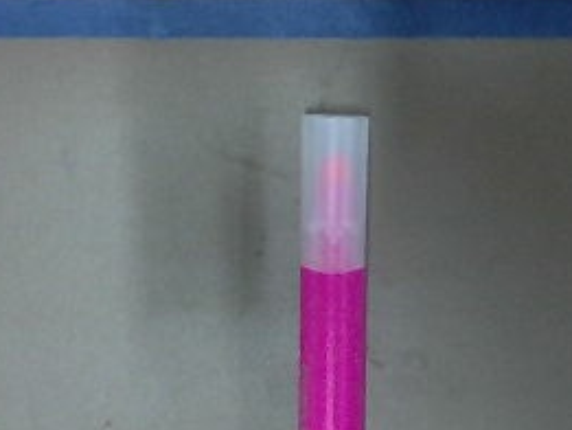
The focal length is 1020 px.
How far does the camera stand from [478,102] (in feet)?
0.765

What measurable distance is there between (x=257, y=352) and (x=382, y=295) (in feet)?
0.109

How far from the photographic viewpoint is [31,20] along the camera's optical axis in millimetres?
238

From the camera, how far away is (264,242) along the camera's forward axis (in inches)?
9.54

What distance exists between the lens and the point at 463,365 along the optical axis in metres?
0.243

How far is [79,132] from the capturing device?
24.2 centimetres

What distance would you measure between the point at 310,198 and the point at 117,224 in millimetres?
47

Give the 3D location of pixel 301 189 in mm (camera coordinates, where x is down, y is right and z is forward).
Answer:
(-6, 4, 239)

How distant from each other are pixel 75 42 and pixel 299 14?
2.06 inches

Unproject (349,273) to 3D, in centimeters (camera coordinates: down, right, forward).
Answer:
(1.3, 1.5, 23.5)

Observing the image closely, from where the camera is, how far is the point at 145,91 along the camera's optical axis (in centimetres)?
23.9

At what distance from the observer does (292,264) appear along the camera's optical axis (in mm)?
242

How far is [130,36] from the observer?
0.237 m

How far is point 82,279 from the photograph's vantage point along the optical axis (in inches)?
9.72

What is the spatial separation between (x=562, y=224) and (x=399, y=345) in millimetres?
48

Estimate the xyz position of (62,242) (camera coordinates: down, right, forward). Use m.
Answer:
(0.007, -0.053, 0.246)

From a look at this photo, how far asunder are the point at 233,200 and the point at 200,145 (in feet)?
0.049

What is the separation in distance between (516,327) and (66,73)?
12.2 cm
